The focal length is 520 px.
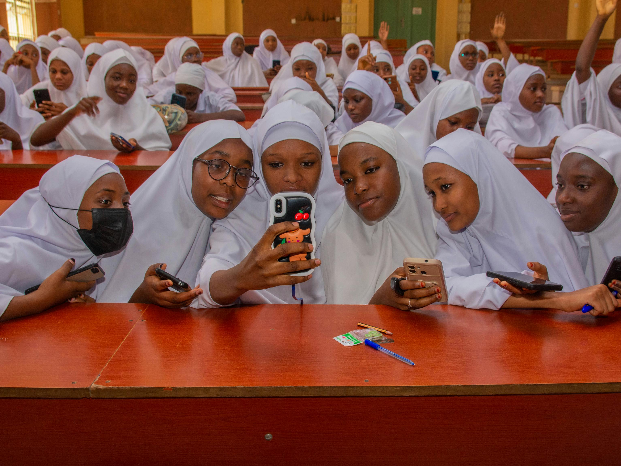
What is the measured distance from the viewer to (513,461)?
123 cm

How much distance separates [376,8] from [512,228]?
1406 cm

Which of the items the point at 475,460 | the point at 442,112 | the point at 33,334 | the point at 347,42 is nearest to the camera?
the point at 475,460

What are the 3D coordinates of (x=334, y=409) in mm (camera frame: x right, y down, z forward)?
(56, 411, 1208)

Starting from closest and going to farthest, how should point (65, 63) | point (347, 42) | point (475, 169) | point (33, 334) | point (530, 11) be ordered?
point (33, 334), point (475, 169), point (65, 63), point (347, 42), point (530, 11)

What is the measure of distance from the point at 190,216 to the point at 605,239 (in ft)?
5.21

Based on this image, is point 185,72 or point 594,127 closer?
point 594,127

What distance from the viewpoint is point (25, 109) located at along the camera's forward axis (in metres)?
5.01

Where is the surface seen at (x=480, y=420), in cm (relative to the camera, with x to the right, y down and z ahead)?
(40, 44, 121)

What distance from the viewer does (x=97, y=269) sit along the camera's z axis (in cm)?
169

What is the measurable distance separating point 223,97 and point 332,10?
940cm

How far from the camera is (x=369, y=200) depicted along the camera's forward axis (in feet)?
6.43

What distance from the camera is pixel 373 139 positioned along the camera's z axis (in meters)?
2.00

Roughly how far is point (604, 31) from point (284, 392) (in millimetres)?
16170

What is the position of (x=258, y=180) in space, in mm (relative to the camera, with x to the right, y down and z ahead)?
(-201, -206, 2036)

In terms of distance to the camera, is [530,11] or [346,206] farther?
[530,11]

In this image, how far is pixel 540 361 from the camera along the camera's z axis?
1258 millimetres

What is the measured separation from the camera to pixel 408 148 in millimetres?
2193

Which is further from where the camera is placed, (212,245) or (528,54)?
(528,54)

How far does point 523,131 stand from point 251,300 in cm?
368

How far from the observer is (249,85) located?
10206mm

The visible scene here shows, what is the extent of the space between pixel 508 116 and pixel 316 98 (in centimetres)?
179

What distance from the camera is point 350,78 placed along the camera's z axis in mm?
4730
